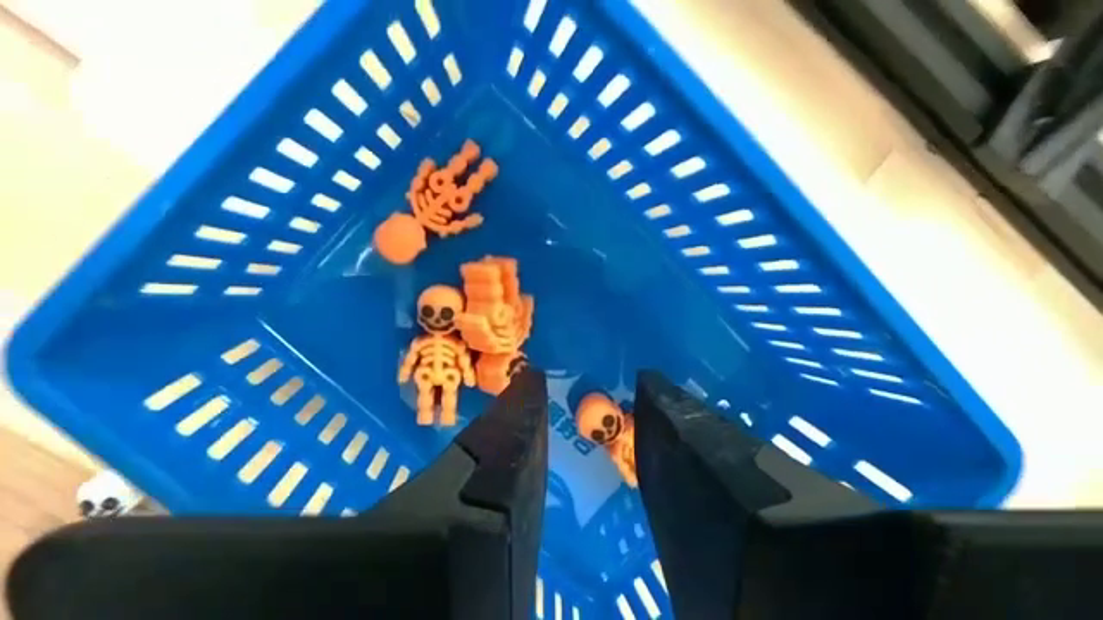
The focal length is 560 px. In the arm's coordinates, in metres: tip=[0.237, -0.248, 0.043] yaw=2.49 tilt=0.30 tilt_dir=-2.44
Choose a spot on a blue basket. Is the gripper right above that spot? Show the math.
Blue basket: at (204, 352)
Where the gripper would land: (575, 361)
Gap right in the image ≈ -0.083 m
Gap up in the image ≈ 0.008 m
Image right, in the arm's axes = (cos(yaw), sin(yaw)) = (cos(2.49), sin(2.49)) = (-0.795, 0.606)
Image up, in the arm's axes = (-sin(yaw), cos(yaw)) = (-0.606, -0.795)
Move = gap right × image right + gap up × image up = -0.083 × (-0.795, 0.606) + 0.008 × (-0.606, -0.795) = (0.061, -0.057) m
Target = tip + move = (0.237, -0.248) + (0.061, -0.057) = (0.298, -0.305) m
Length of the move = √(0.061² + (-0.057)²) = 0.083 m
Lined up (within 0.02 m)? 0.083 ≥ 0.02, so no
